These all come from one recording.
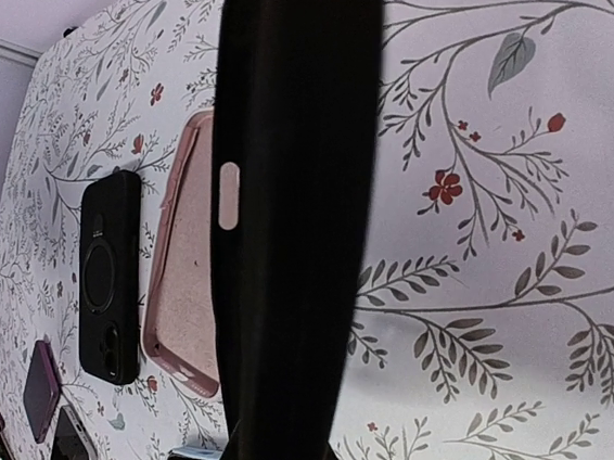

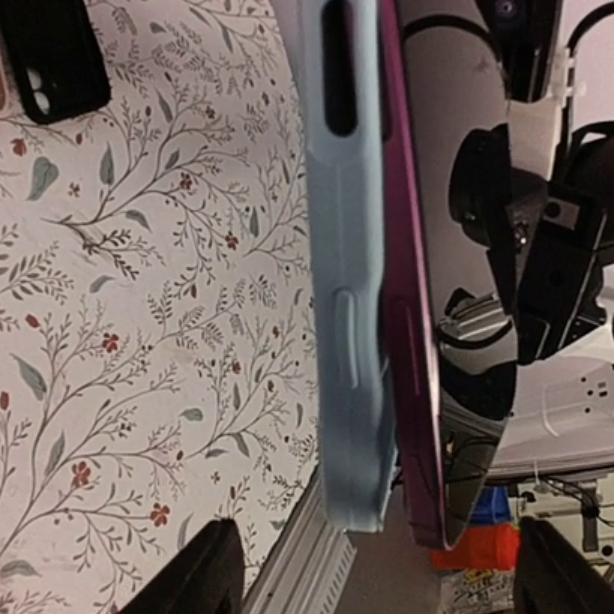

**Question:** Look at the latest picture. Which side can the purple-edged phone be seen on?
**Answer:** Right

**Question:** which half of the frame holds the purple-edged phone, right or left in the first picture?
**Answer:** Left

